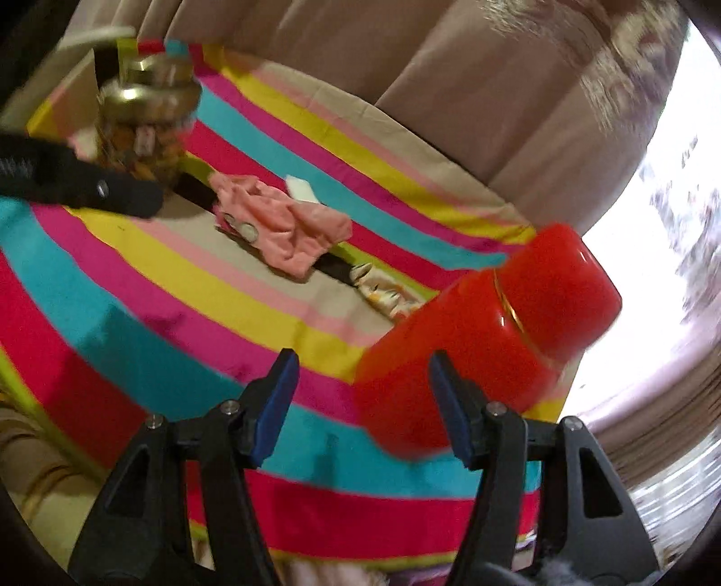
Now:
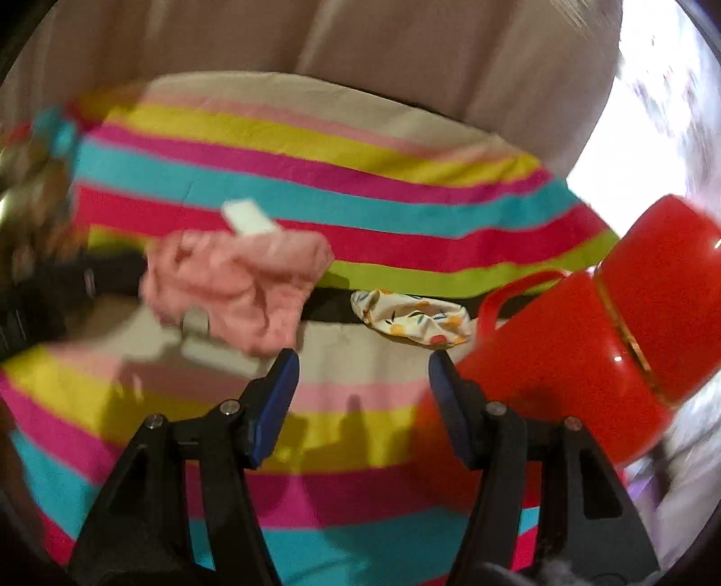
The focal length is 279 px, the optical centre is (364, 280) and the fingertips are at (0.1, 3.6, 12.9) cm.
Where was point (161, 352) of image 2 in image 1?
[211, 241]
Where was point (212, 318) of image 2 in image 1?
[260, 235]
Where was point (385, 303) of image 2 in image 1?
[373, 274]
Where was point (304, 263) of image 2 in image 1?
[332, 227]
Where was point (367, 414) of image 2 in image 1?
[332, 339]
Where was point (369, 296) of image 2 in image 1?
[364, 266]
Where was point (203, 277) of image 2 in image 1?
[263, 208]
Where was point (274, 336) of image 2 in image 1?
[293, 263]
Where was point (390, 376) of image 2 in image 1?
[357, 325]
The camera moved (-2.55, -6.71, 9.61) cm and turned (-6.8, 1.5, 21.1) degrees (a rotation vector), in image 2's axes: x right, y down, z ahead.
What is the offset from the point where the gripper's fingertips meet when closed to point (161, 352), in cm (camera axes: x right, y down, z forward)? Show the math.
In image 1: (211, 241)
Lens distortion: too large to triangulate
Depth ~ 17.8 cm
Right of the camera ~ -16.7 cm
Down from the camera ~ 5.9 cm
Offset = (right, down, depth) - fingertips = (-16.7, 5.9, 17.8) - (0.1, 3.6, 12.9) = (-16.8, 2.3, 4.9) cm
Would the fingertips close on that exact spot? no
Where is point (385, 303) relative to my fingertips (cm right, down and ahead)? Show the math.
In image 1: (373, 274)
Lens distortion: small
With the camera's turn undone = (373, 274) rotated by (6.8, -1.5, -21.1) degrees = (357, 240)
Shift in y = 240 - 303 = -63 px
Pixels from centre = 240 - 280 = -40 px
Depth = (focal length * move down - pixels from centre * move ahead) / shift = (279 * (-6.71) - (-40) * 9.61) / (-63) = (-1872.09 - (-384.4)) / (-63) = -1487.69 / (-63) = 23.6 cm
Right of the camera = (x - centre x) * depth / focal length = (385 - 364) * 23.6 / 279 = 1.8 cm
Down from the camera = (y - centre y) * depth / focal length = (303 - 280) * 23.6 / 279 = 1.9 cm
Offset = (right, down, depth) - fingertips = (1.8, 1.9, 23.6) - (0.1, 3.6, 12.9) = (1.7, -1.7, 10.7) cm
Would the fingertips close on that exact spot? no
